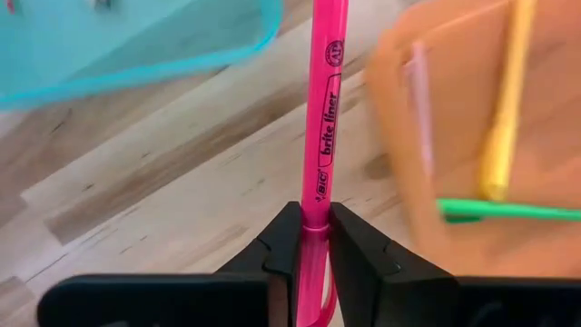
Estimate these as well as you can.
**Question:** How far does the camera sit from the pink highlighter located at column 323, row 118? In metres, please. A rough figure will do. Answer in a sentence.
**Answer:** The distance between the camera and the pink highlighter located at column 323, row 118 comes out to 0.09 m.

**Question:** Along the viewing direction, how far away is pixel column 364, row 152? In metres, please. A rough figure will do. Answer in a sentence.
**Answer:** The distance between the camera and pixel column 364, row 152 comes out to 0.20 m.

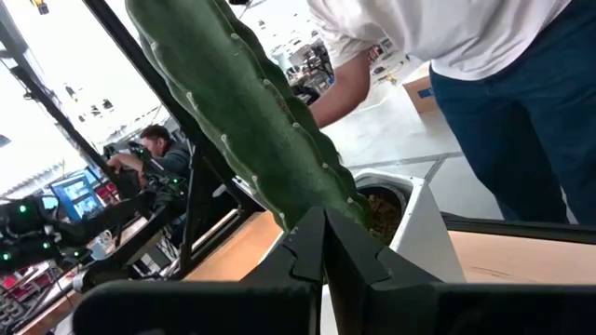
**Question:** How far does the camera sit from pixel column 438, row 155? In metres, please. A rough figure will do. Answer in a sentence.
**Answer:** The distance between the camera and pixel column 438, row 155 comes out to 2.58 m.

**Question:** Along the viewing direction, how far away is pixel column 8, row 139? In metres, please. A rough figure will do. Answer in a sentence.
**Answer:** The distance between the camera and pixel column 8, row 139 comes out to 2.73 m.

